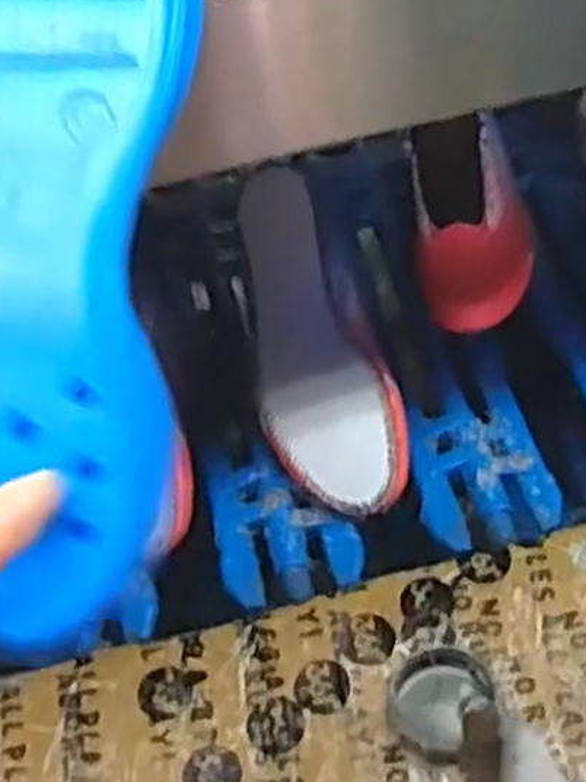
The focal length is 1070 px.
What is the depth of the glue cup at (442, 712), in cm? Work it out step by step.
Edge pixels: (468, 653), (409, 747)
True size ≈ 6.3 cm
Size in the image = √((468 - 409)² + (747 - 653)²) = 111 px
Distance from the camera = focal length · true size / size in the image = 1070 · 6.3 / 111 = 60.7 cm
